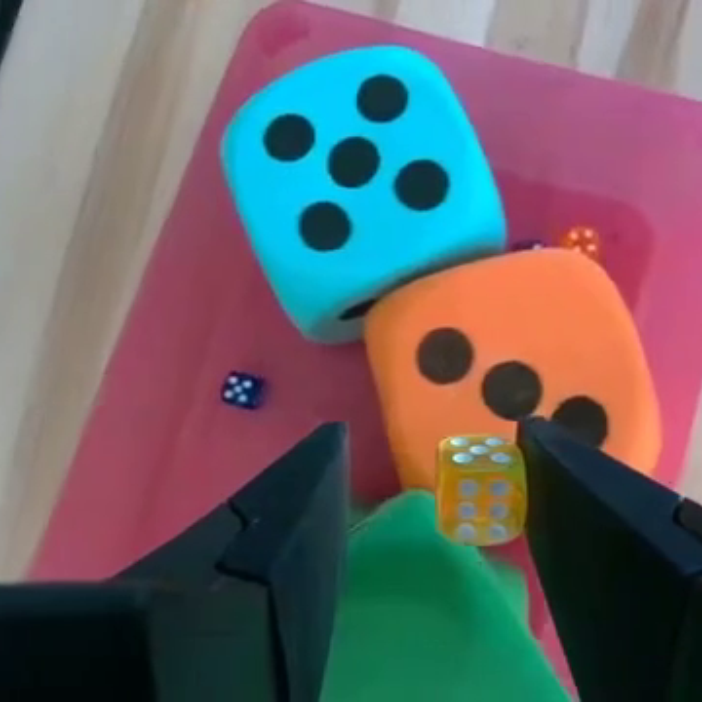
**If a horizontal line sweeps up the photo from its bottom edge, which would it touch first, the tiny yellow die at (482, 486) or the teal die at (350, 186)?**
the tiny yellow die

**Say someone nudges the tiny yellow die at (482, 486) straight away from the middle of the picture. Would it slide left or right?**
right

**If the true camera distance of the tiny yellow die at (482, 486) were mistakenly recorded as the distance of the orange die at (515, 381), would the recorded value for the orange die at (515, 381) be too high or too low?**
too low

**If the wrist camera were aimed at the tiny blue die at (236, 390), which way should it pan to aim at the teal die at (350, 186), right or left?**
right

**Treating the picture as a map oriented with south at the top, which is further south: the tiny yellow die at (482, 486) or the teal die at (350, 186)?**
the teal die

